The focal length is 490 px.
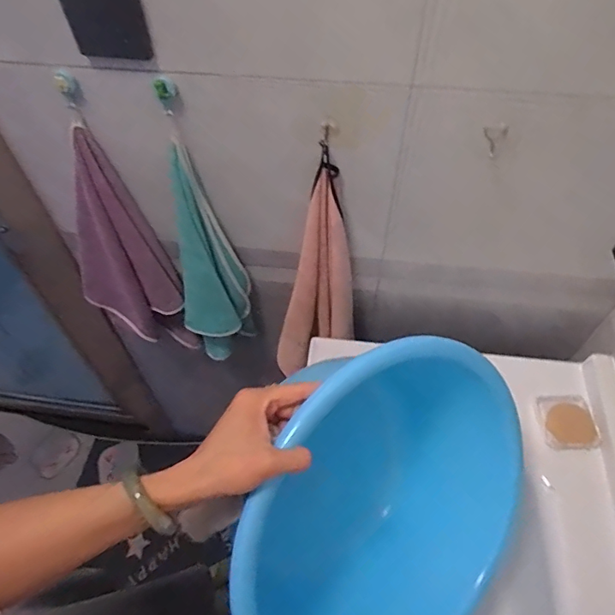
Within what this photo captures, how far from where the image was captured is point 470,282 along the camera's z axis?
31.86 inches

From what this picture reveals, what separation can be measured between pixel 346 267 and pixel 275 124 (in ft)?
0.81

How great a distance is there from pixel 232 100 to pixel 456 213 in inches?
14.10

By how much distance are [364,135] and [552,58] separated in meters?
0.23

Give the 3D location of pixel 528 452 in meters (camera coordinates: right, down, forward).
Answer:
(0.347, 0.229, 0.769)

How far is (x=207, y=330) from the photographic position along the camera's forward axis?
90.1cm

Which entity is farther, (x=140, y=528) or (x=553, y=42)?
(x=553, y=42)

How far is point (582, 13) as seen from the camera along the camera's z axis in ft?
1.72

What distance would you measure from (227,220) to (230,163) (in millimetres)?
101

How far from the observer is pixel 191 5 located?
0.53 meters

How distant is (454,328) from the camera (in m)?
0.91

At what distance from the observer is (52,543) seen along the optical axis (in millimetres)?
379

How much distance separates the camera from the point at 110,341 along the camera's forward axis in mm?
1582

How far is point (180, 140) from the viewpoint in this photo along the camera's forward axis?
669 mm

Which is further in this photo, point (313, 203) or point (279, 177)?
point (279, 177)

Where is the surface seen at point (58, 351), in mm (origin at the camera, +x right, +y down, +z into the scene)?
(-807, 143, 1584)

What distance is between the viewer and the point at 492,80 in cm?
58.3

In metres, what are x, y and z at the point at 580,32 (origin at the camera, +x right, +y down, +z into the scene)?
(0.302, -0.304, 0.540)

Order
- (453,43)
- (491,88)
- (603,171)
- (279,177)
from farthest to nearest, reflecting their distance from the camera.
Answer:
(279,177) → (603,171) → (491,88) → (453,43)

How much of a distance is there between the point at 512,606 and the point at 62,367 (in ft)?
4.77

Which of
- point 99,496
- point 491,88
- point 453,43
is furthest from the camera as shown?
point 491,88

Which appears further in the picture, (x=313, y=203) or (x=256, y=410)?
(x=313, y=203)

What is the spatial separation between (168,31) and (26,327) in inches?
49.31
